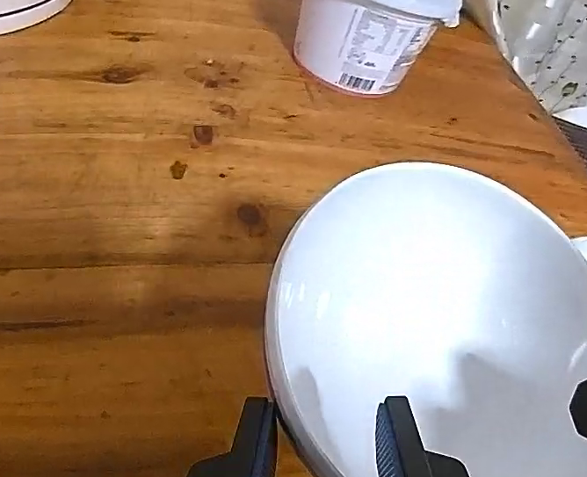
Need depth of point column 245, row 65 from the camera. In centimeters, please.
37.6
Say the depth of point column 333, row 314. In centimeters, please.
13.8
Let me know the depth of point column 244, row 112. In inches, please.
13.4
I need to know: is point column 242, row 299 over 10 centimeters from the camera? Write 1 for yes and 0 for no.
1
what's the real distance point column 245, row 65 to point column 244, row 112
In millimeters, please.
58
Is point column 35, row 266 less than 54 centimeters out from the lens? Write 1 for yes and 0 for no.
1
